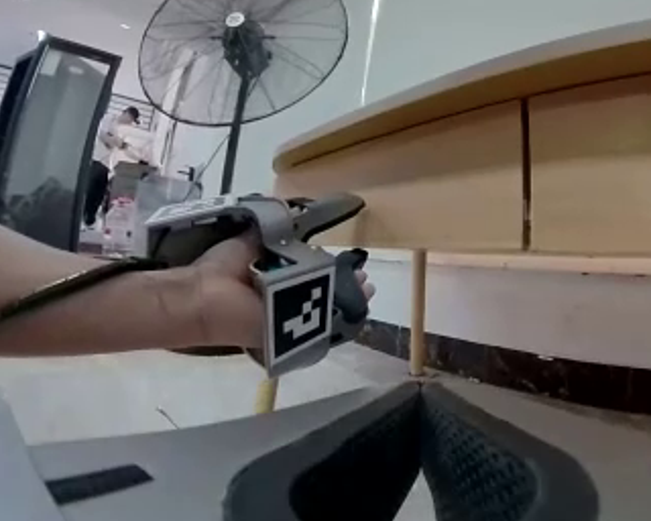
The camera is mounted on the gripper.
The distance from the camera to the point at (342, 330) is 245mm.
The estimated depth of the point at (287, 226) from the camera is 228mm.
In the real scene, the point at (442, 133) and the point at (615, 37) are separated by 155mm, point to point.
